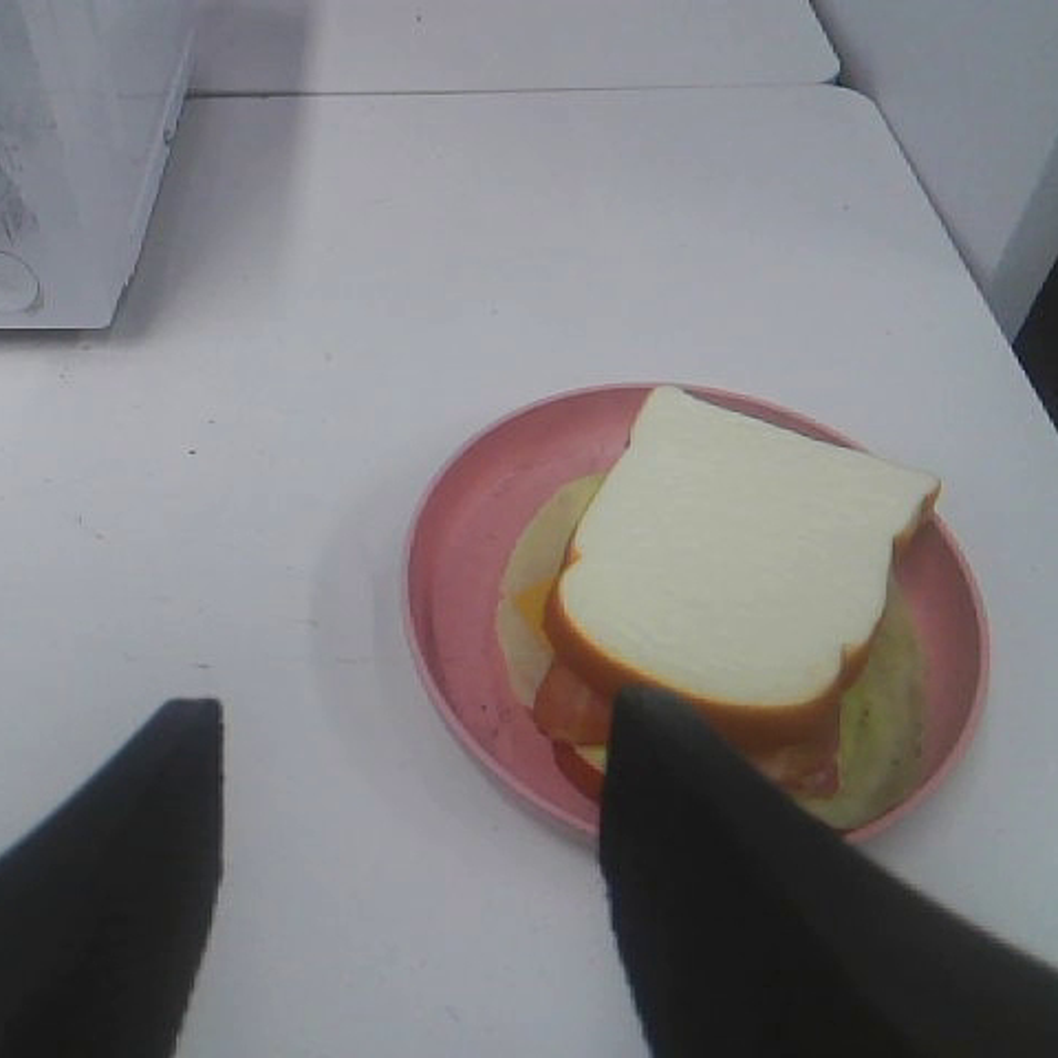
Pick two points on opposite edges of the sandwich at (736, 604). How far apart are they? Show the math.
Actual size ≈ 15.1 cm
Opposite edges: (506, 574), (914, 628)
Size in the image = √((914 - 506)² + (628 - 574)²) = 412 px
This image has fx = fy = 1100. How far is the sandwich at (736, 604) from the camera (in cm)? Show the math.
Distance = focal length · actual size / size in the image = 1100 · 15.1 / 412 = 40.3 cm
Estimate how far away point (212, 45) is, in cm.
73.6
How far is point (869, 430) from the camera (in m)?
0.495
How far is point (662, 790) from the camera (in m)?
0.099
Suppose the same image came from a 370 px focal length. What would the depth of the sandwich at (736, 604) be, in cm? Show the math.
Distance = focal length · actual size / size in the image = 370 · 15.1 / 412 = 13.6 cm
